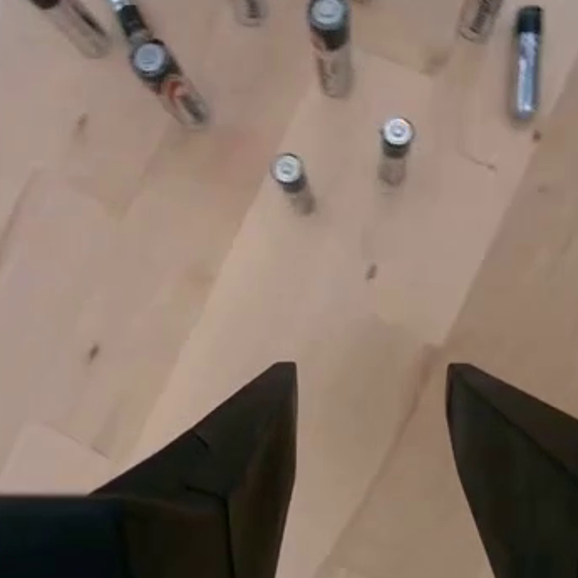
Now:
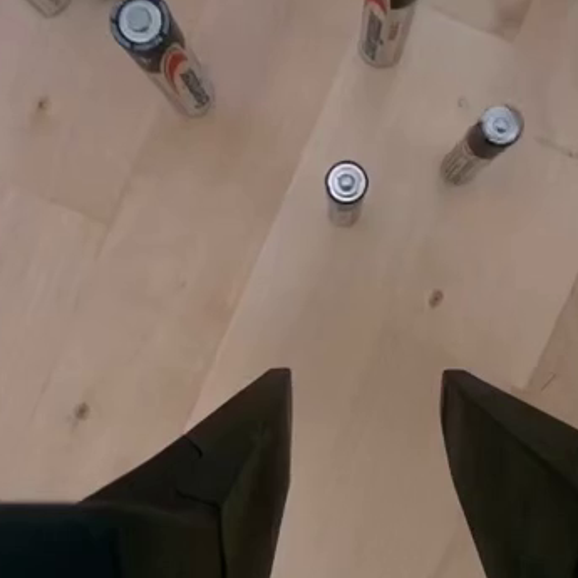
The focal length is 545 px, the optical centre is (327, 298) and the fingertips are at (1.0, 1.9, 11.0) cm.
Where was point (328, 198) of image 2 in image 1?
[277, 184]
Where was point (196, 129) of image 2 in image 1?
[194, 140]
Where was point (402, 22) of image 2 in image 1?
[340, 61]
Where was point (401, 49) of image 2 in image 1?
[350, 83]
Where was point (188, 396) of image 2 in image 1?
[175, 343]
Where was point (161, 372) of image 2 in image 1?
[155, 325]
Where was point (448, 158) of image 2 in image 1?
[382, 164]
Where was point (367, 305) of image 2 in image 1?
[318, 276]
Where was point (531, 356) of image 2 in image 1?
[447, 321]
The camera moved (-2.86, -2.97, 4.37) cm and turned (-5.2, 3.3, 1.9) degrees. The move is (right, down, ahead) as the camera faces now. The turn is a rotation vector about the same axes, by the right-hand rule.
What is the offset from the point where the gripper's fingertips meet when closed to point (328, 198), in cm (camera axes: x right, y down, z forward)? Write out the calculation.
Same point in image 1: (277, 184)
Lens distortion: small
Corrected for the turn = (277, 184) rotated by (5.2, -3.3, -1.9) degrees = (239, 133)
Disparity in x = 239 − 328 = -89 px
Pixels from centre = 239 − 327 = -88 px
Depth = (focal length × move right − pixels from centre × move ahead) ÷ disparity = (545 × (-2.86) − (-88) × 4.37) ÷ (-89) = (-1558.7 − (-384.56)) ÷ (-89) = -1174.14 ÷ (-89) = 13.2 cm
Right of the camera = (x − centre x) × depth ÷ focal length = (328 − 327) × 13.2 ÷ 545 = 0.0 cm
Down from the camera = (y − centre y) × depth ÷ focal length = (198 − 298) × 13.2 ÷ 545 = -2.4 cm
Offset = (right, down, depth) − fingertips = (0.0, -2.4, 13.2) − (1.0, 1.9, 11.0) = (-1.0, -4.3, 2.2) cm
Would closing now pinch that exact spot? no
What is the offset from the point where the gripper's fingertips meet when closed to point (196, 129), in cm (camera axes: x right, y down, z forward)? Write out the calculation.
Same point in image 1: (194, 140)
Lens distortion: small
Corrected for the turn = (194, 140) rotated by (5.2, -3.3, -1.9) degrees = (149, 87)
Disparity in x = 149 − 196 = -47 px
Pixels from centre = 149 − 327 = -178 px
Depth = (focal length × move right − pixels from centre × move ahead) ÷ disparity = (545 × (-2.86) − (-178) × 4.37) ÷ (-47) = (-1558.7 − (-777.86)) ÷ (-47) = -780.84 ÷ (-47) = 16.6 cm
Right of the camera = (x − centre x) × depth ÷ focal length = (196 − 327) × 16.6 ÷ 545 = -4.0 cm
Down from the camera = (y − centre y) × depth ÷ focal length = (129 − 298) × 16.6 ÷ 545 = -5.1 cm
Offset = (right, down, depth) − fingertips = (-4.0, -5.1, 16.6) − (1.0, 1.9, 11.0) = (-5.0, -7.0, 5.6) cm
Would closing now pinch that exact spot? no
